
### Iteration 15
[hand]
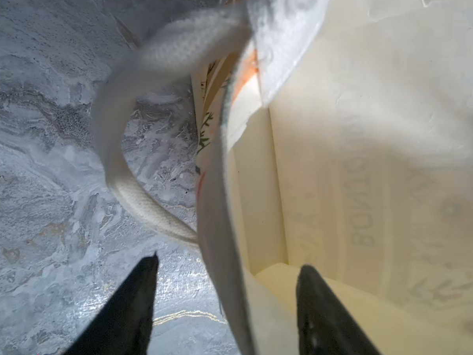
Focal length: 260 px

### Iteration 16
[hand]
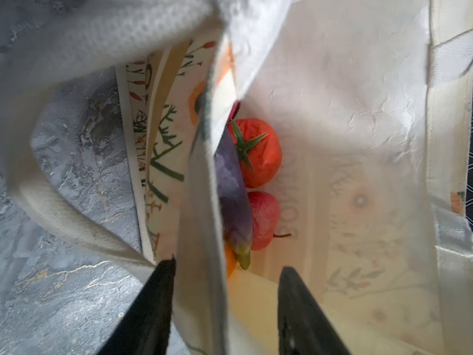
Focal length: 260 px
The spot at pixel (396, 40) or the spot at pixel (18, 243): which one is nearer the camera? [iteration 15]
the spot at pixel (396, 40)
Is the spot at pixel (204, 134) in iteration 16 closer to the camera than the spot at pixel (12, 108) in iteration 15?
yes
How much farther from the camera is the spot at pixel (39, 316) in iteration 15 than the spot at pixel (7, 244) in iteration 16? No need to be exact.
41 millimeters
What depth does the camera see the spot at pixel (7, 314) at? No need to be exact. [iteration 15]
271 millimeters
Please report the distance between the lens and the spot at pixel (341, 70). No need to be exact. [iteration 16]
252 millimeters
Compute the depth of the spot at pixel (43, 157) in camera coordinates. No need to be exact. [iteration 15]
277 millimeters
